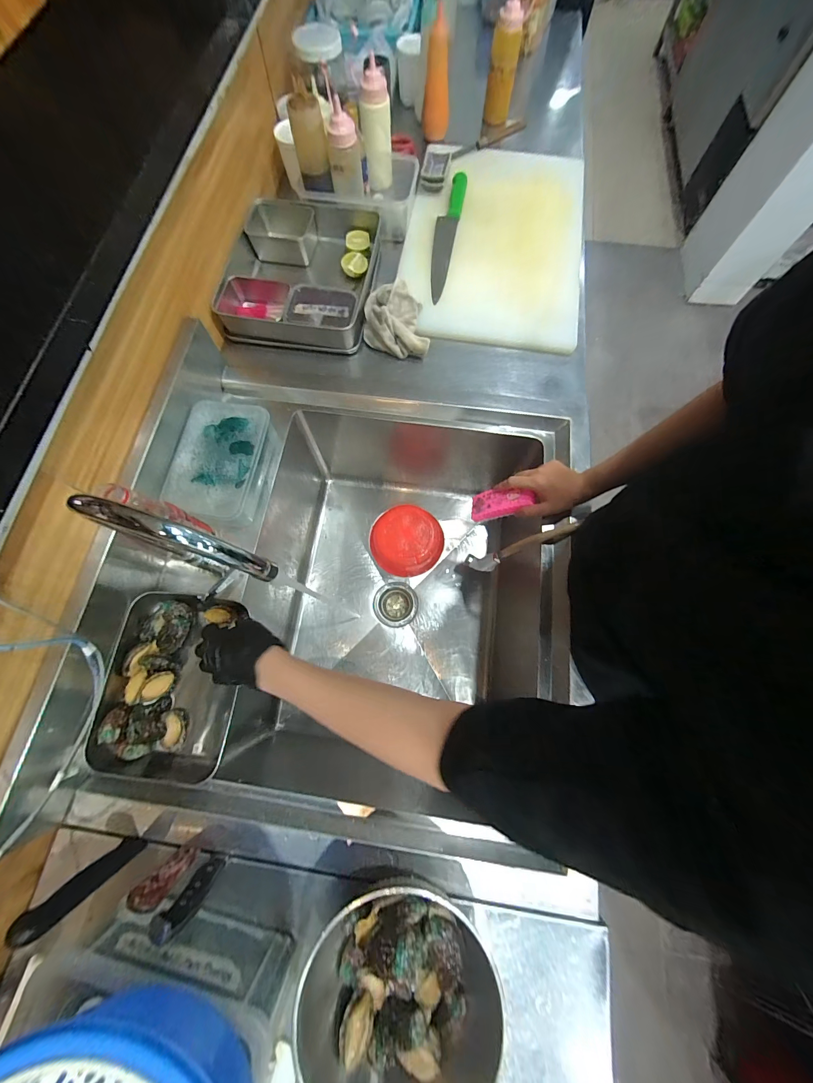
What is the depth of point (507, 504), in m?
0.64
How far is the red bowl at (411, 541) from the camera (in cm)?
87.9
